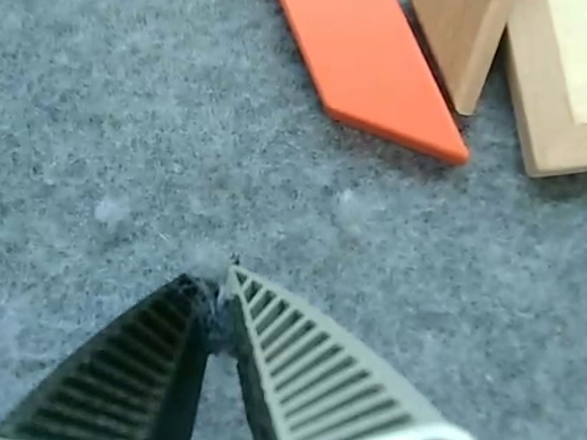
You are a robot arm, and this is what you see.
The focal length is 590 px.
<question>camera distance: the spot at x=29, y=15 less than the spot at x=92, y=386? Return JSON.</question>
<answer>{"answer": false}</answer>
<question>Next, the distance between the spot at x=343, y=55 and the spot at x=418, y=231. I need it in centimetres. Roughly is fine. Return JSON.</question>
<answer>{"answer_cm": 5}</answer>
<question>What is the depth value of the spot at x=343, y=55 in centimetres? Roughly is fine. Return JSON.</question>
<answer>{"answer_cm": 14}</answer>
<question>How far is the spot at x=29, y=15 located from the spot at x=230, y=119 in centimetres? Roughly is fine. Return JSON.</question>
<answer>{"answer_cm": 7}</answer>
